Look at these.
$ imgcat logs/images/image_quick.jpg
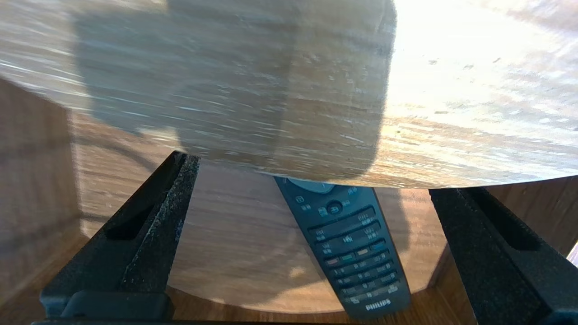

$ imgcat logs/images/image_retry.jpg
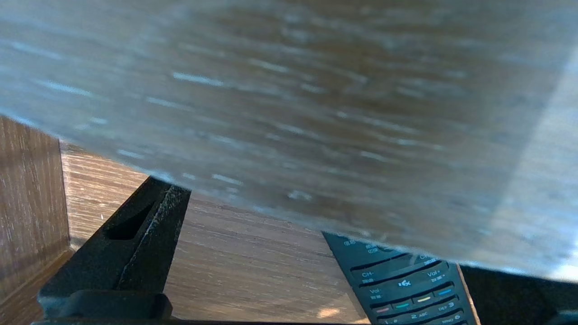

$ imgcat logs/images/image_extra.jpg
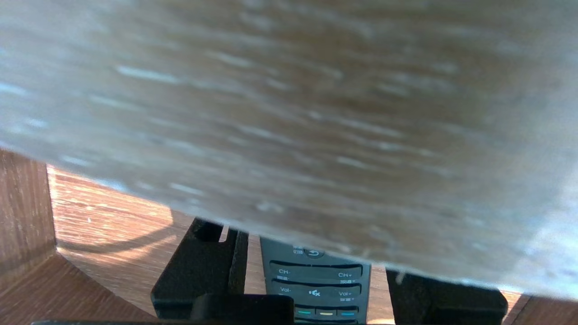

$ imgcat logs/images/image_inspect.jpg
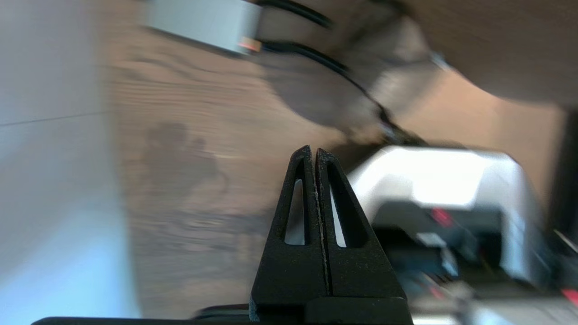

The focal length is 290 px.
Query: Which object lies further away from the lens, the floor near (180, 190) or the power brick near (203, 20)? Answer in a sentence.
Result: Between the floor near (180, 190) and the power brick near (203, 20), the greater distance from the camera belongs to the floor.
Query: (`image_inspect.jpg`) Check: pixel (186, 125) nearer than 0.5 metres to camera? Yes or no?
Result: No
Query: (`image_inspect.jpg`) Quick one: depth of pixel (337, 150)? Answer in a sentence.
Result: The depth at pixel (337, 150) is 0.77 metres.
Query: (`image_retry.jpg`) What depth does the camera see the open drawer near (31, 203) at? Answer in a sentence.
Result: The depth of the open drawer near (31, 203) is 0.13 metres.
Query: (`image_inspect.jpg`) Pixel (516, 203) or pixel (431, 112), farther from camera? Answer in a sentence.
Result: Ranking pixel (516, 203) and pixel (431, 112) by depth, the farther comes out as pixel (431, 112).
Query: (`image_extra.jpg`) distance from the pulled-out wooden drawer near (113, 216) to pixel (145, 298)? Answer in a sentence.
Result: The estimated distance from pixel (145, 298) to the pulled-out wooden drawer near (113, 216) is 0.05 metres.
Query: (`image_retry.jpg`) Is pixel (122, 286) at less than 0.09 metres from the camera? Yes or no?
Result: Yes
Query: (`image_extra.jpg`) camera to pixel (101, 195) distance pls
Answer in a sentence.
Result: The range from the camera to pixel (101, 195) is 0.14 metres.
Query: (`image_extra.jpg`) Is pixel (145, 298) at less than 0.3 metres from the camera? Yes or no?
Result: Yes
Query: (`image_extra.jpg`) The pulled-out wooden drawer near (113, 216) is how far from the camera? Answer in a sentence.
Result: From the lens, the pulled-out wooden drawer near (113, 216) is about 0.15 metres away.
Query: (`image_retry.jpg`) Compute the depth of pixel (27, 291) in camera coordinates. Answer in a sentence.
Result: The estimated depth of pixel (27, 291) from the camera is 0.14 metres.
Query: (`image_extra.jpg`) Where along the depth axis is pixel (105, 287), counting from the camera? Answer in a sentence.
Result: Relative to the camera, pixel (105, 287) sits at a depth of 0.17 metres.
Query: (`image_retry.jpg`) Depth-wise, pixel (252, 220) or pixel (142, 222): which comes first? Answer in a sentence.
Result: Looking at pixel (252, 220) and pixel (142, 222), the camera sits closer to pixel (142, 222).
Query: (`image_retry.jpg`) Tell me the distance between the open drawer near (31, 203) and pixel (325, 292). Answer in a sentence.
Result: The direct distance between the open drawer near (31, 203) and pixel (325, 292) works out to 0.15 metres.
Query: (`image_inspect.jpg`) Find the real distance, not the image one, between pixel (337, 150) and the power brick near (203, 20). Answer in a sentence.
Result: The straight-line distance between pixel (337, 150) and the power brick near (203, 20) is 0.43 metres.
